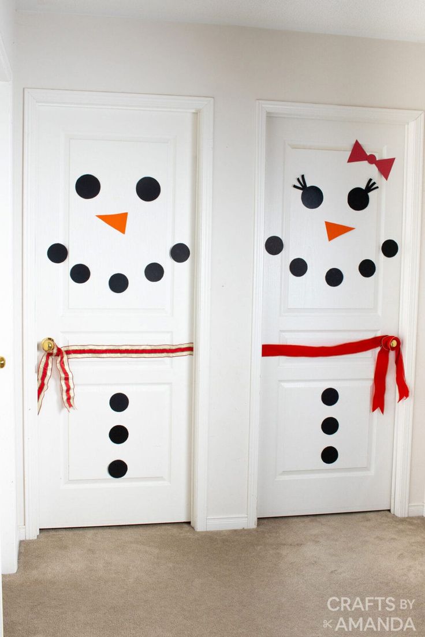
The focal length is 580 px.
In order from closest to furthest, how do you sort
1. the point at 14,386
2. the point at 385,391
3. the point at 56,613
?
1. the point at 56,613
2. the point at 14,386
3. the point at 385,391

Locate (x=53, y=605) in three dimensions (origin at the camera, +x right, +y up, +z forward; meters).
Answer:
(-0.58, -1.05, 2.14)

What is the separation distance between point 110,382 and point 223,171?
1.12m

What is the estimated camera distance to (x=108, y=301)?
2.75 m

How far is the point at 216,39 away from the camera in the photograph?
263 cm

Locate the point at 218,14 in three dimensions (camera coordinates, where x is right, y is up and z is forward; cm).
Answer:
(3, 132, 254)

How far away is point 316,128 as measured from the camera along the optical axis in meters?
2.82

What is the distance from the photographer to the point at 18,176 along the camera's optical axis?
2551 mm

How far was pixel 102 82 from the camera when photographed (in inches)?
102

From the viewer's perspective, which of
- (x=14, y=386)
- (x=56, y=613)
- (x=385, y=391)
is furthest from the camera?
(x=385, y=391)

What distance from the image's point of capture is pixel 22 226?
258 cm

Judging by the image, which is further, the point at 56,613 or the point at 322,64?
the point at 322,64

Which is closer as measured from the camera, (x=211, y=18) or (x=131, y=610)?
(x=131, y=610)

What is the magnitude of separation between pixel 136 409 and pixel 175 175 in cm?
113

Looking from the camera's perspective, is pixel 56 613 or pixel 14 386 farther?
pixel 14 386

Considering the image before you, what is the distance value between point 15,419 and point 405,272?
78.2 inches

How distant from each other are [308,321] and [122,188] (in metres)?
1.11

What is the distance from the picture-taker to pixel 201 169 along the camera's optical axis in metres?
2.68

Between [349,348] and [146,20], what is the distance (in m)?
1.80

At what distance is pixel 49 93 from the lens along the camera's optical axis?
255cm

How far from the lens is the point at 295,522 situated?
2875 millimetres

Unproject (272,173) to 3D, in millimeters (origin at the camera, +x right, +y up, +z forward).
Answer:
(291, 701, 2820)

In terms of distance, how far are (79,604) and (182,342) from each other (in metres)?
1.20
